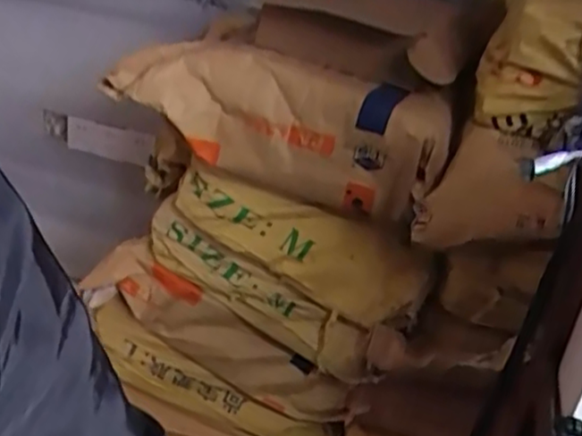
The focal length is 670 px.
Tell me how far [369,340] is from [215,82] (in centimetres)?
47.4

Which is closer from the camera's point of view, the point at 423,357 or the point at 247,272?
the point at 423,357

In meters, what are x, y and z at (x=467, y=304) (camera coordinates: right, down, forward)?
(0.266, 0.130, 1.022)

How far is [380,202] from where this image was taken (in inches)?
40.13

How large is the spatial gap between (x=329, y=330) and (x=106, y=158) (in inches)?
37.10

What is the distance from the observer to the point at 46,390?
0.870 feet

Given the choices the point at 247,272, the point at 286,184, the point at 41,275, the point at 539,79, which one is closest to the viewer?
the point at 41,275

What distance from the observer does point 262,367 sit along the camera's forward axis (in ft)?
4.182

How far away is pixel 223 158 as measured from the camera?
3.531ft

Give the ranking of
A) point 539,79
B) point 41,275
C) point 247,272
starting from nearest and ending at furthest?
point 41,275
point 539,79
point 247,272

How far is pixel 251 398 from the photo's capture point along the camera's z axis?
4.277 feet

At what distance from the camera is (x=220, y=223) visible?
1120 mm

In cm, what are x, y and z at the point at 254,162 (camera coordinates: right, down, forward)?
(-5.7, -8.8, 104.2)

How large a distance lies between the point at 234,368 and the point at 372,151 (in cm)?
55.0

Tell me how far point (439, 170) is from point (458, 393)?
38.5 centimetres

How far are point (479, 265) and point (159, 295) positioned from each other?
0.603 metres

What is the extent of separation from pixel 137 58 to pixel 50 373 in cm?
89.1

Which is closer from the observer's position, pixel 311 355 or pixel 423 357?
pixel 423 357

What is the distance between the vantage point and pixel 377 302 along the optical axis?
3.458ft

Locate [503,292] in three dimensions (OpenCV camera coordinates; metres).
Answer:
(0.320, 0.112, 1.022)

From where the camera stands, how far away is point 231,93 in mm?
1025

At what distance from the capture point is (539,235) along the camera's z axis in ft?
3.012

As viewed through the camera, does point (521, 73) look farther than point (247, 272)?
No
